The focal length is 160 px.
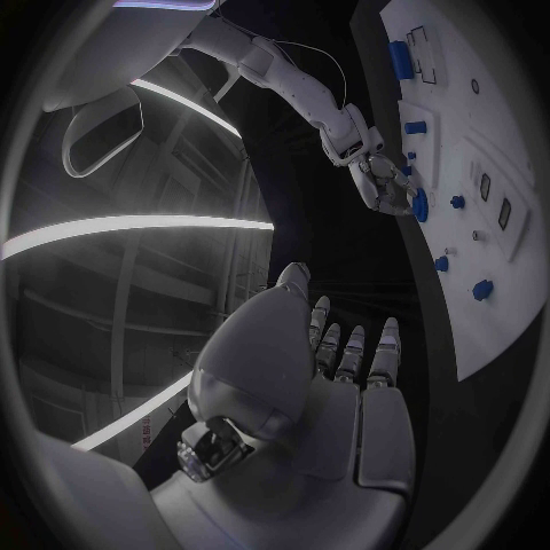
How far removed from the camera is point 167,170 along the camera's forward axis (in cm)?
190.3

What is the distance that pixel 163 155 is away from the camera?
1.712 meters

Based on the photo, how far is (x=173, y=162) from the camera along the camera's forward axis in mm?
1957
